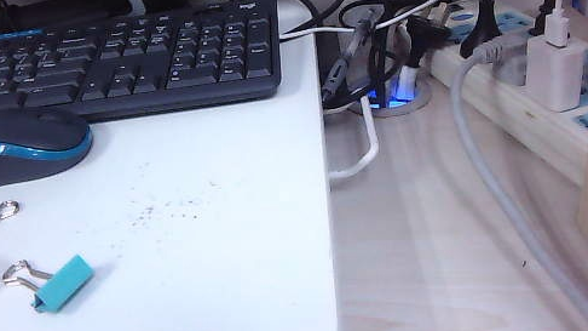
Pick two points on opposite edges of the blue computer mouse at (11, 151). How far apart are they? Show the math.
Actual size ≈ 4.8 cm
Opposite edges: (3, 110), (17, 181)
Apparent size = √((17 − 3)² + (181 − 110)²) = 72 px
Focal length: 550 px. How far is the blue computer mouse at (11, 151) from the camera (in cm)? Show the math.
Depth = focal length × actual size / apparent size = 550 × 4.8 / 72 = 36.7 cm
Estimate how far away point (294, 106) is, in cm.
37.7
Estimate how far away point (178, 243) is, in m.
0.275
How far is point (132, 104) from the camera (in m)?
0.389
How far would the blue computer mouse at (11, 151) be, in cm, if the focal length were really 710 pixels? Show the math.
Depth = focal length × actual size / apparent size = 710 × 4.8 / 72 = 47.3 cm
